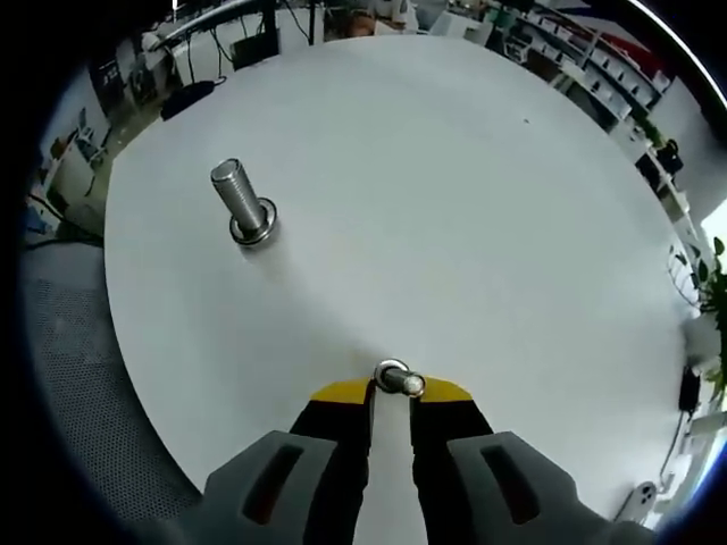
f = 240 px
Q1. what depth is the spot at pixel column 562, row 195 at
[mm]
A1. approximately 224 mm

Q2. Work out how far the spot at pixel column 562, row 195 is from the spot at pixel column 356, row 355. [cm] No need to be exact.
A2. approximately 29 cm

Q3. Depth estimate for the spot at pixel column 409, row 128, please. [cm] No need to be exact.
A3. approximately 22 cm

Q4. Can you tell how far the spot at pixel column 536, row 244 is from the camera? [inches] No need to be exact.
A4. approximately 7 in

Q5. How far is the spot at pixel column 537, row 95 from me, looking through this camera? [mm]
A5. approximately 393 mm

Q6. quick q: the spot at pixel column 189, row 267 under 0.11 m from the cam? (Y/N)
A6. N

